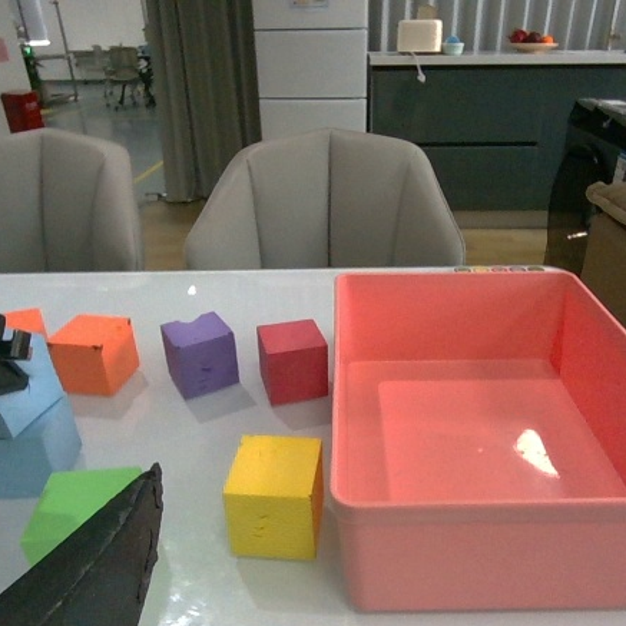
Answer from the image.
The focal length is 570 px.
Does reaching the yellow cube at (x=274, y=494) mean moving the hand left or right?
My answer: left.
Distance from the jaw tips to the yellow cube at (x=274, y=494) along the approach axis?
About 201 mm along the axis.
